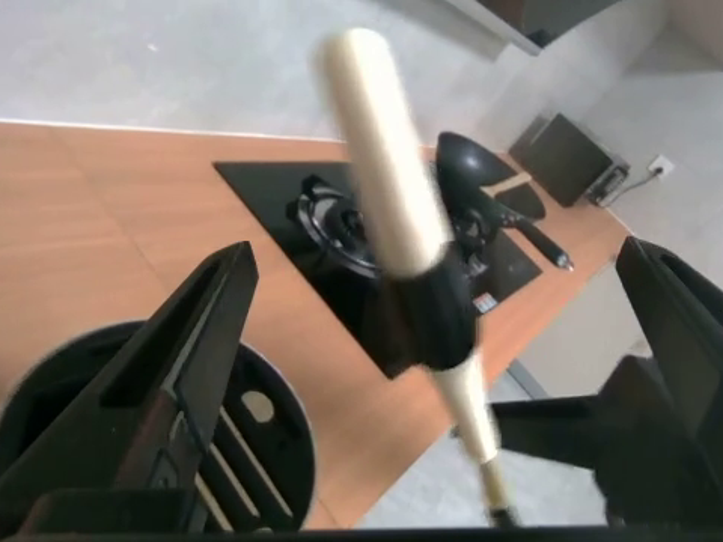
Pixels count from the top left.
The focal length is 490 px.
depth check: the point at (x=262, y=429) vs the black cooktop at pixel (x=285, y=190), which is farther
=> the black cooktop at pixel (x=285, y=190)
Estimate how far the point at (x=27, y=344) lies from the black cooktop at pixel (x=285, y=190) in the physical scene. No need to be exact.
=> 40 centimeters
Camera-to-point at (x=294, y=452) range? No need to be exact.
=> 26 centimeters
Can you see whether the point at (x=285, y=169) or the point at (x=27, y=344) is farther from the camera?
=> the point at (x=285, y=169)
The point at (x=92, y=316) to the point at (x=639, y=86), how far? No need to be exact.
=> 172 centimeters
Report the depth value at the point at (x=92, y=316). No need to be exact.
=> 44 centimeters
Has the point at (x=520, y=106) got more than 60 centimeters of space between it and the camera? Reply YES or NO.
=> YES
